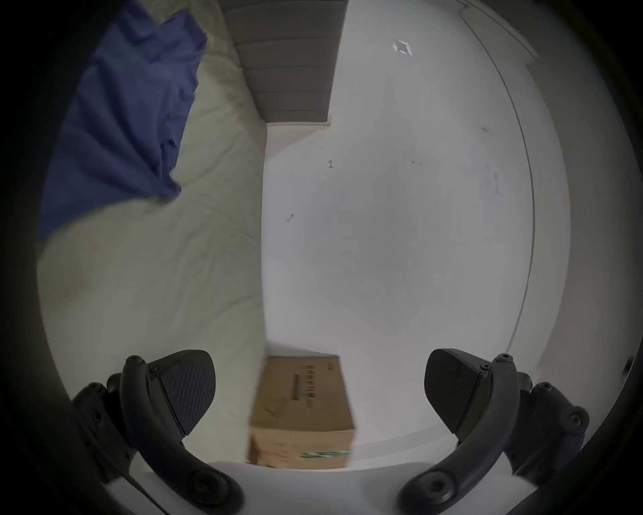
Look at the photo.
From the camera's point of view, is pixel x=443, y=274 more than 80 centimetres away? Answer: yes
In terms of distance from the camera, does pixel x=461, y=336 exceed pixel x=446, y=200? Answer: yes
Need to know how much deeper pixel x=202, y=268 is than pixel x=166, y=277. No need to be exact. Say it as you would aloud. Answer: fourteen centimetres
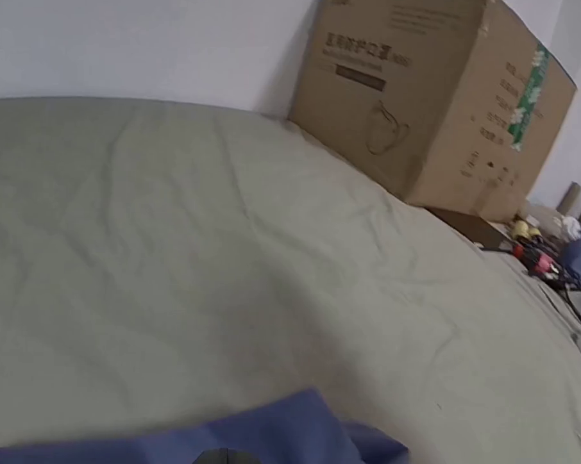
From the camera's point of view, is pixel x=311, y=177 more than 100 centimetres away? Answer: no
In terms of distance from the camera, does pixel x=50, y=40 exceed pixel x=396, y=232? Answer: yes
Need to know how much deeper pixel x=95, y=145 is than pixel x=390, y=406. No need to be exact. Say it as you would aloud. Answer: twenty-seven centimetres
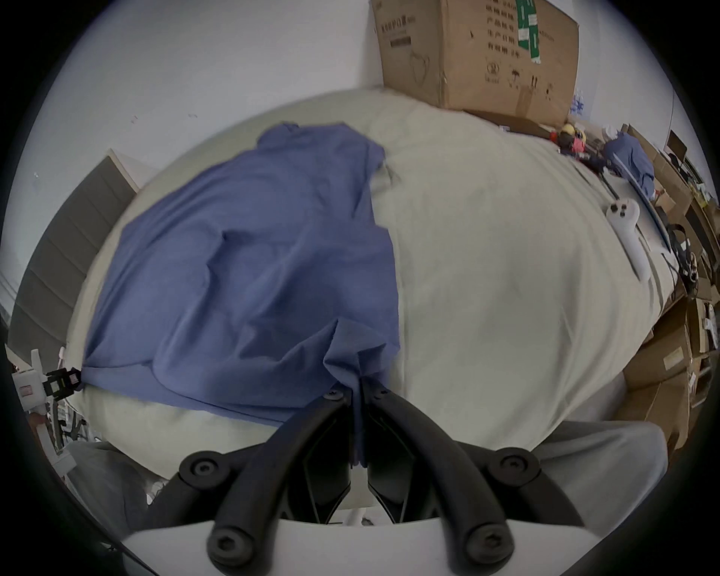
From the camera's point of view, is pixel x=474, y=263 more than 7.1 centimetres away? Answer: yes
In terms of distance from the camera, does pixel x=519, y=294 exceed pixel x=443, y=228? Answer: no
